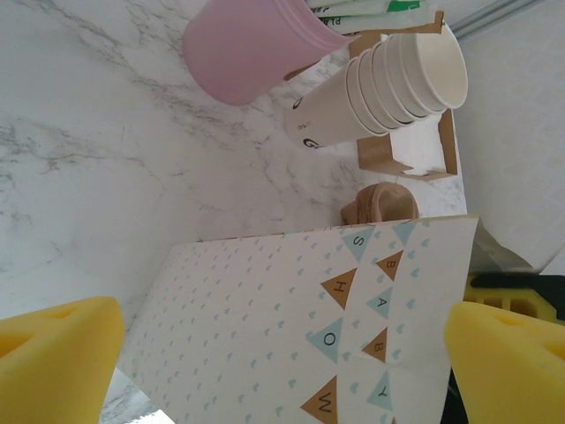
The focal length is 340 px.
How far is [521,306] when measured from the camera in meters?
0.146

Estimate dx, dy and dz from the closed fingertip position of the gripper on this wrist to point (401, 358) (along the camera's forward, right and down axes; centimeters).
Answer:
(2.2, 4.0, 2.1)

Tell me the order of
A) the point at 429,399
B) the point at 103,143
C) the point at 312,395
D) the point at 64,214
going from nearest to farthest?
the point at 429,399, the point at 312,395, the point at 64,214, the point at 103,143

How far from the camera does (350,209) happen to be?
0.458 metres

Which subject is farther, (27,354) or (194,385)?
(194,385)

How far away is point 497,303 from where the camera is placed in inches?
5.98

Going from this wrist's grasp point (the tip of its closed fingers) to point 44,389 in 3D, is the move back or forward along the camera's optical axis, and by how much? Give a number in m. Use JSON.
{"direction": "back", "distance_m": 0.029}

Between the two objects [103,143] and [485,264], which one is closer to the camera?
[485,264]

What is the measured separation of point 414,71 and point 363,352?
247 mm

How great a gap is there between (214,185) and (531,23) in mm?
767

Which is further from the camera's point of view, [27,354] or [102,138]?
[102,138]

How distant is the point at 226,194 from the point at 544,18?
762 mm

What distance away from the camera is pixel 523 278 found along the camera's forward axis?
14.7 cm

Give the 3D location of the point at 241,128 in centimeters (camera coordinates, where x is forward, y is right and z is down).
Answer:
(39.0, -4.5, -9.4)

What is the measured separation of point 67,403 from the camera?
0.074 meters

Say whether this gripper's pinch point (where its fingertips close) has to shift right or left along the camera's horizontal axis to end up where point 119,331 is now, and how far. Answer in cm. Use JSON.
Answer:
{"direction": "left", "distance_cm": 4.6}

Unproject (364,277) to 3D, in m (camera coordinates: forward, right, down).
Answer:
(0.143, 0.035, 0.028)

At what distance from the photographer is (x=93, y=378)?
0.083m

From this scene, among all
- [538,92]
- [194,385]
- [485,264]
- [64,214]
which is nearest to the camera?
[485,264]

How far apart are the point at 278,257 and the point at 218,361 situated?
2.46 inches

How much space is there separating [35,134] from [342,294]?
0.865ft

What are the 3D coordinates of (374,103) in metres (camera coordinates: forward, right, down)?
(0.328, 0.090, -0.102)

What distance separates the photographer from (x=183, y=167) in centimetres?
33.9

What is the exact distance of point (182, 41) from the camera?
355 mm

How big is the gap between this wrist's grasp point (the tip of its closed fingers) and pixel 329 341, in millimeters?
50

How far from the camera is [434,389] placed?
10.8 centimetres

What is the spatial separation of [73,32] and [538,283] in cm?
36.9
